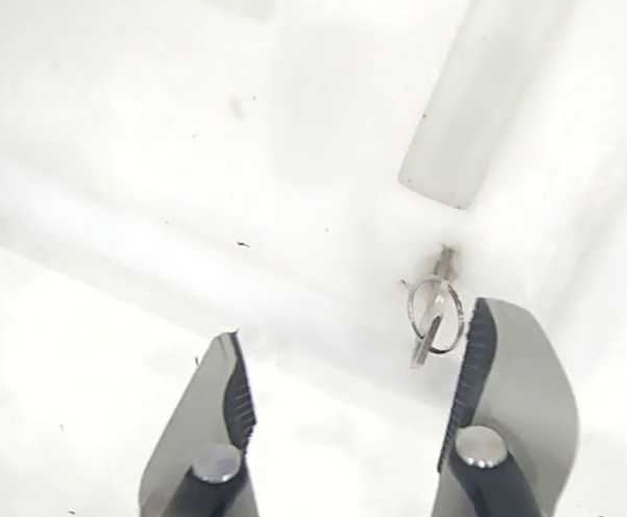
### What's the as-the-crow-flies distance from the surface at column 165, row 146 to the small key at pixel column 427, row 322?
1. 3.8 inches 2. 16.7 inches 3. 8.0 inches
1. 3.8 inches

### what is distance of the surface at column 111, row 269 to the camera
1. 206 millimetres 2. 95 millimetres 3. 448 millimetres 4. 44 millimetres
1. 206 millimetres

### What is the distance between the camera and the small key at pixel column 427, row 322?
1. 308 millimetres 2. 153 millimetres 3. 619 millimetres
2. 153 millimetres

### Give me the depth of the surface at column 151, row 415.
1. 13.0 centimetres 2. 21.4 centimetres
2. 21.4 centimetres

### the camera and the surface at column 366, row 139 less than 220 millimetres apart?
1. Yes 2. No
1. Yes

